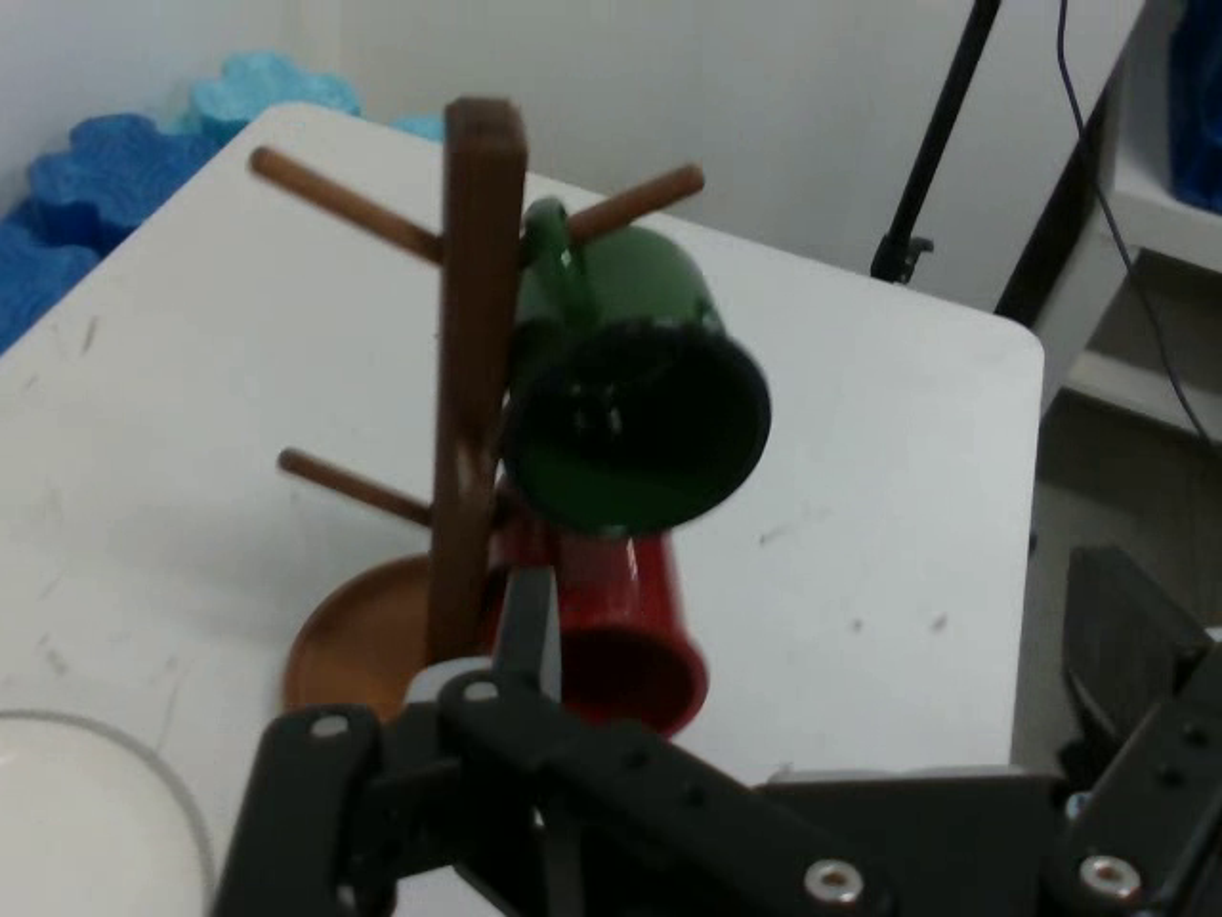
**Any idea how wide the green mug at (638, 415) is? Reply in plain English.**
It's about 8.2 cm across.

